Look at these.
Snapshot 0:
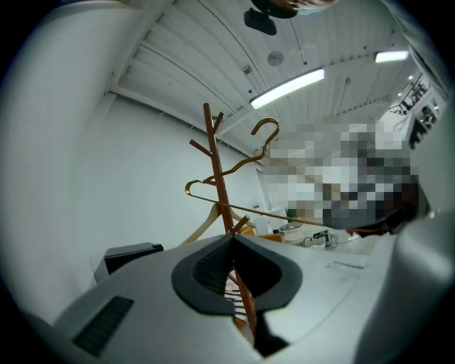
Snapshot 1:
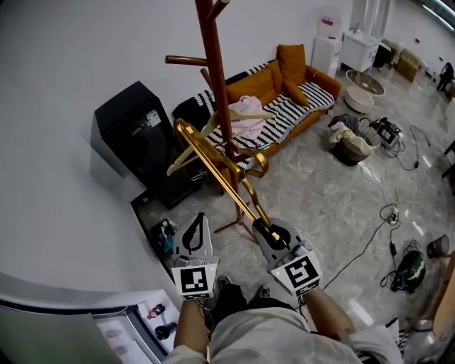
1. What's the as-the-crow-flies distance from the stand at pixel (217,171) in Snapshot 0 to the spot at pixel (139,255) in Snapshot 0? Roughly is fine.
~27 in.
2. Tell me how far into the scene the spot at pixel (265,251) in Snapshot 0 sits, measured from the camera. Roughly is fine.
~3 in.
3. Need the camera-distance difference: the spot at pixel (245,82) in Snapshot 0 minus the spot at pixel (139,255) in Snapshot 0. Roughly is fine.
~33 in.
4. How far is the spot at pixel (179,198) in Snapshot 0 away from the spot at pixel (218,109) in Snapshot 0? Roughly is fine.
~64 in.
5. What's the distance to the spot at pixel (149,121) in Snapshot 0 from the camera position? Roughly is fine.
~46 in.
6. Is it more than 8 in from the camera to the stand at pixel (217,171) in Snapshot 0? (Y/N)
Y.
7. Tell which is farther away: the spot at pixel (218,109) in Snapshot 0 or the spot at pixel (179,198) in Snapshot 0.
The spot at pixel (218,109) in Snapshot 0.
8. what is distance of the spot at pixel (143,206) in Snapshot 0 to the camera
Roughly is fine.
~35 in.
